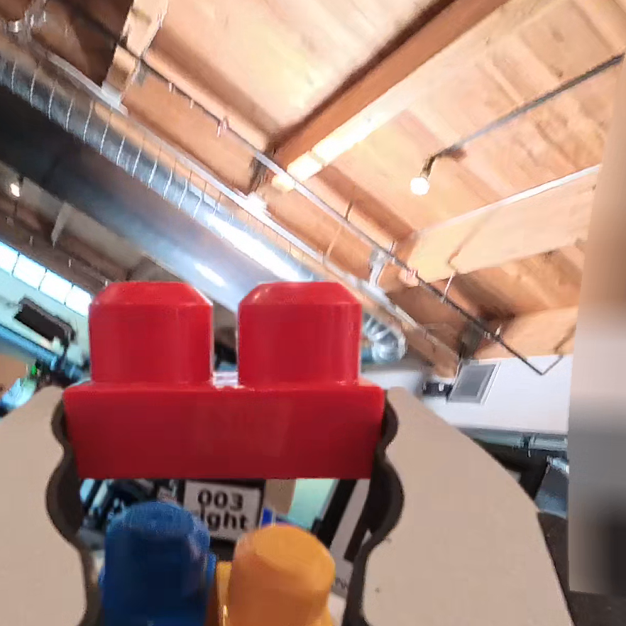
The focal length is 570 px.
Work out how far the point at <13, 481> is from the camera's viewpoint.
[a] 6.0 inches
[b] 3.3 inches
b
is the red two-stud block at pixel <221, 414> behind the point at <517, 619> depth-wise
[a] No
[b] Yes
b
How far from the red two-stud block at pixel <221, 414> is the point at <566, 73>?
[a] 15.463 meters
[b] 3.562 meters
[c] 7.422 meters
b
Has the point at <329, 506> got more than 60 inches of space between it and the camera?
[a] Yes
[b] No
b
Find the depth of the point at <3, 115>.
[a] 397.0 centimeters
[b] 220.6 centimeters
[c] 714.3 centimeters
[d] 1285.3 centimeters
a
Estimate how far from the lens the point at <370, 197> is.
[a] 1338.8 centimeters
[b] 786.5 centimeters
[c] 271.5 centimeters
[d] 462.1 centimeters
d
